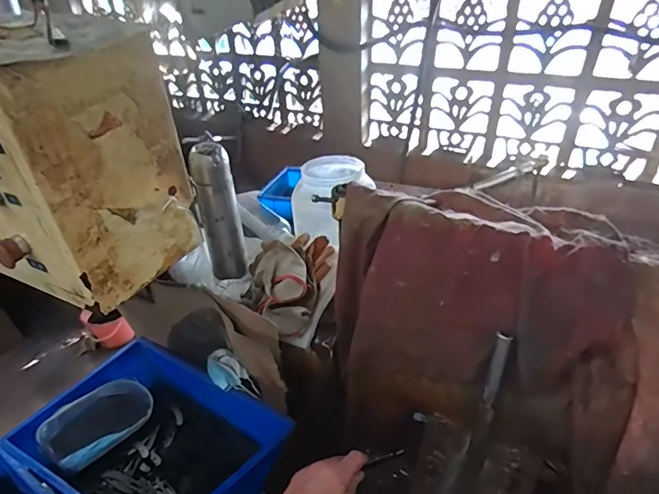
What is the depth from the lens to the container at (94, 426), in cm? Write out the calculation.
Edge pixels: (48, 457), (146, 387)
True span across the view ≈ 22.9 cm
Span in pixels = sqrt((146 - 48)^2 + (457 - 387)^2) = 120 px
Focal length ≈ 460 px
Distance from the camera = focal length * true span / span in pixels = 460 * 22.9 / 120 = 87.8 cm
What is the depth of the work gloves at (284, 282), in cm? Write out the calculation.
Edge pixels: (294, 238), (294, 342)
True span across the view ≈ 17.7 cm
Span in pixels = 342 - 238 = 104 px
Distance from the camera = focal length * true span / span in pixels = 460 * 17.7 / 104 = 78.3 cm
